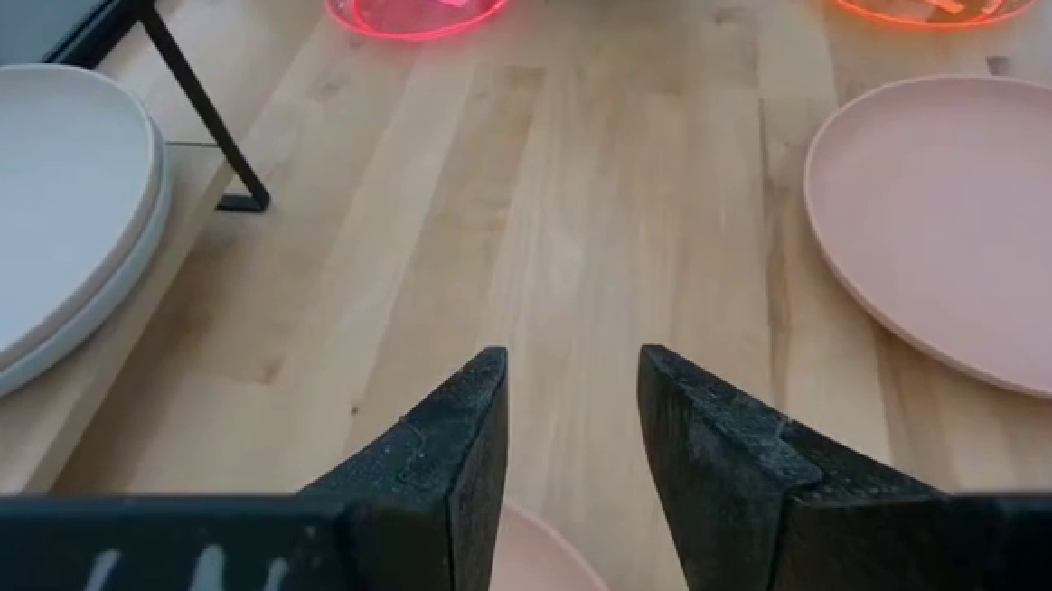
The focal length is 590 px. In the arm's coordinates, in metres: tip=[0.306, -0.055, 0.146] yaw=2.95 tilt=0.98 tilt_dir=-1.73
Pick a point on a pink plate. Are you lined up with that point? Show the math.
Pink plate: pixel (951, 161)
Spot straight below the gripper: (571, 537)
Gap right in the image ≈ 0.216 m
Gap up in the image ≈ 0.190 m
Image right, in the arm's axes = (cos(yaw), sin(yaw)) = (cos(2.95), sin(2.95)) = (-0.982, 0.190)
Image up, in the arm's axes = (-sin(yaw), cos(yaw)) = (-0.190, -0.982)
Move = gap right × image right + gap up × image up = 0.216 × (-0.982, 0.190) + 0.190 × (-0.190, -0.982) = (-0.248, -0.146) m
Goal = tip + move = (0.306, -0.055) + (-0.248, -0.146) = (0.058, -0.201) m
Length of the move = √((-0.248)² + (-0.146)²) = 0.288 m
Lined up (within 0.02 m)? 0.288 ≥ 0.02, so no
